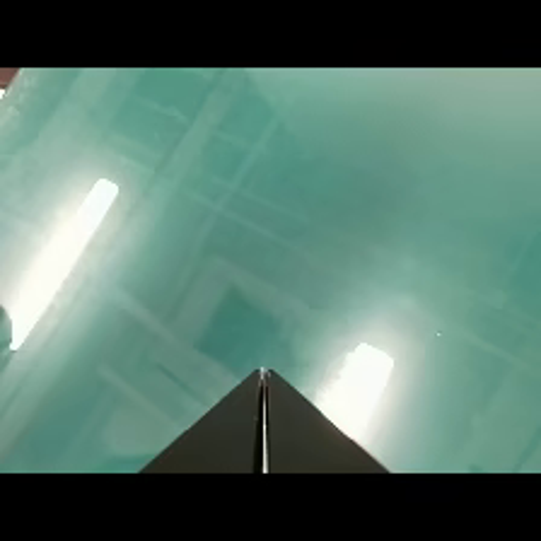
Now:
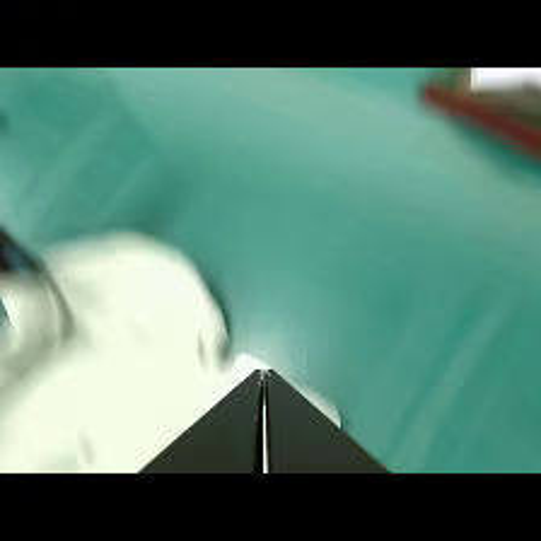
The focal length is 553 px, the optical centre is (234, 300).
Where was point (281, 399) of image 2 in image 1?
on the gripper
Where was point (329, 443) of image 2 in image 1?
on the gripper
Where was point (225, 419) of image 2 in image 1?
on the gripper
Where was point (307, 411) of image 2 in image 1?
on the gripper
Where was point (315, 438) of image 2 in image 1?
on the gripper
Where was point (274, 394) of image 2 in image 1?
on the gripper
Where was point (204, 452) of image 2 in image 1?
on the gripper
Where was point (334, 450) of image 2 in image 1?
on the gripper
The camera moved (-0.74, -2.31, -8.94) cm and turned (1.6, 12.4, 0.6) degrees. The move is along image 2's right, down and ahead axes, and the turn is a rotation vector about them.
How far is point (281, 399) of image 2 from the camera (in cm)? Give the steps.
Same point in image 1: it moves with the camera, so can't triangulate
Depth ≈ 14.3 cm
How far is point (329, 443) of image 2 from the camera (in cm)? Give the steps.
Same point in image 1: it moves with the camera, so can't triangulate
Depth ≈ 11.7 cm
